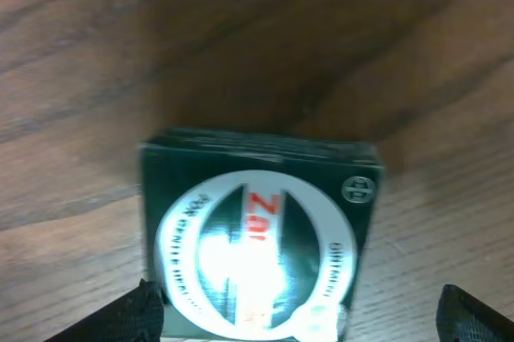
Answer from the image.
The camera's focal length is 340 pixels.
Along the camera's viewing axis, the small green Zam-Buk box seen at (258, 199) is 9cm out.
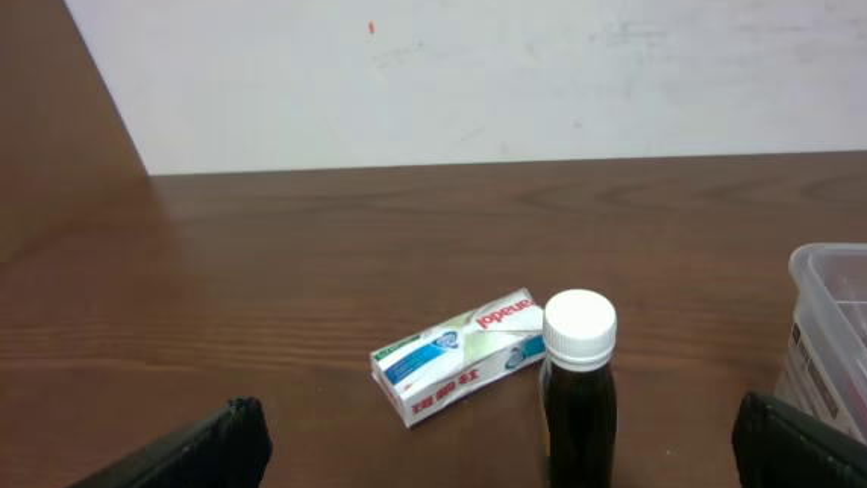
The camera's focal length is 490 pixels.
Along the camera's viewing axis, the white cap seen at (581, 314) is 20cm out.
